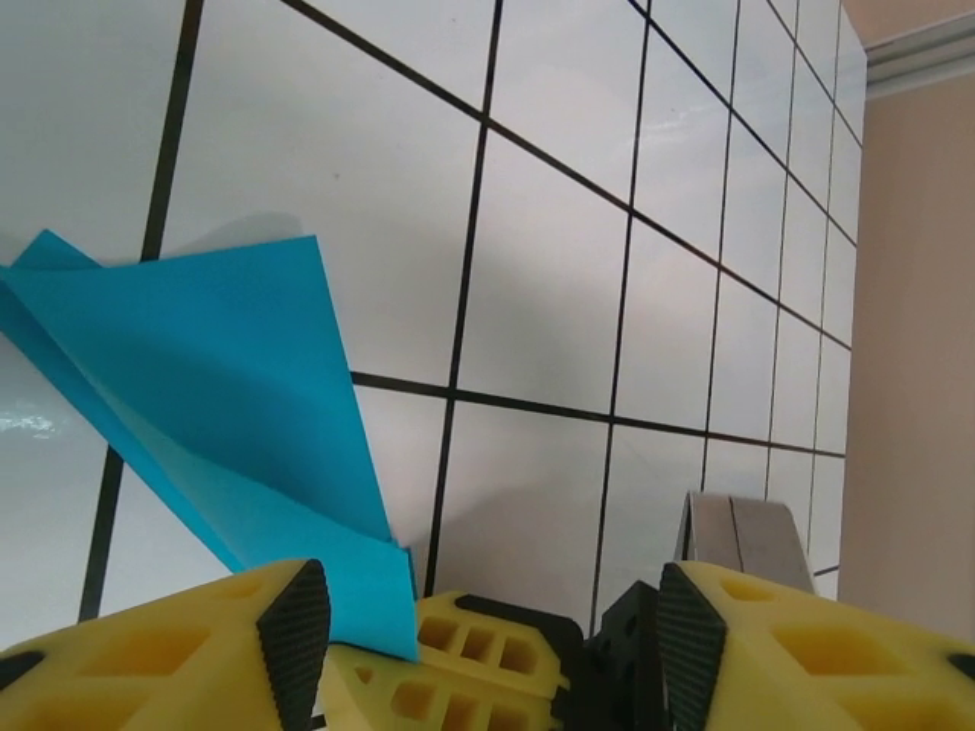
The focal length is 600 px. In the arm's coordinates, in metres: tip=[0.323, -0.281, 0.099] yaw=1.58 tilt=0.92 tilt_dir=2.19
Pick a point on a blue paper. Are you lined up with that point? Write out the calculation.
Blue paper: pixel (198, 383)
Where the gripper would land if lowered vertically: (241, 504)
Offset right in the image ≈ -0.010 m
Offset up in the image ≈ 0.031 m
Image right, in the arm's axes = (cos(yaw), sin(yaw)) = (cos(1.58), sin(1.58)) = (-0.009, 1.000)
Image up, in the arm's axes = (-sin(yaw), cos(yaw)) = (-1.000, -0.009)
Move = offset right · image right + offset up · image up = -0.010 · (-0.009, 1.000) + 0.031 · (-1.000, -0.009) = (-0.031, -0.010) m
Goal = tip + move = (0.323, -0.281) + (-0.031, -0.010) = (0.292, -0.291) m
Length of the move = √((-0.031)² + (-0.010)²) = 0.033 m
Lined up (within 0.02 m)? 0.033 ≥ 0.02, so no
